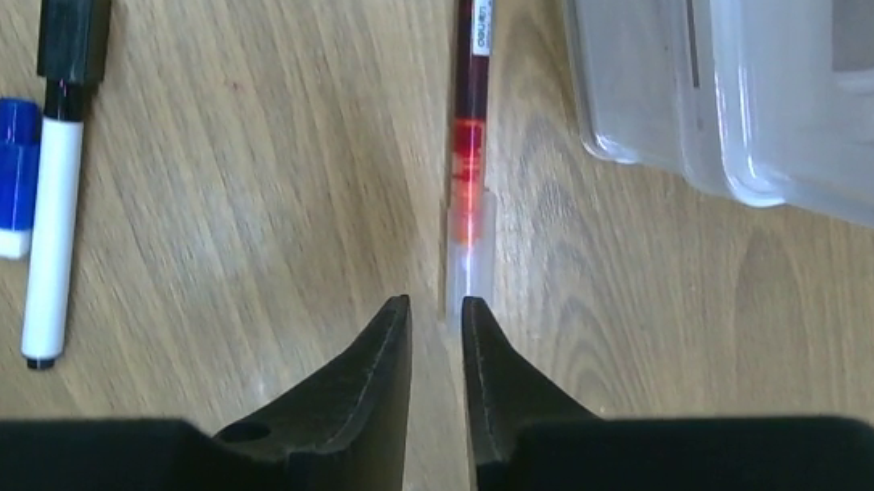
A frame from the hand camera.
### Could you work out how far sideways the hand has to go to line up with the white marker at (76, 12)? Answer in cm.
Just about 8.8 centimeters left.

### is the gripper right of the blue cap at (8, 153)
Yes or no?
yes

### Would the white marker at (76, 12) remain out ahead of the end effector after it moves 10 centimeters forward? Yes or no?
no

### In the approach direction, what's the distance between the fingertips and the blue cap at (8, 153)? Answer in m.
About 0.036 meters along the axis.

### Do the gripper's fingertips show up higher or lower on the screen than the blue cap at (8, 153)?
The gripper's fingertips are lower in the picture.

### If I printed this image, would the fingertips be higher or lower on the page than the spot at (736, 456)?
In the image, the fingertips appear higher than the spot at (736, 456).

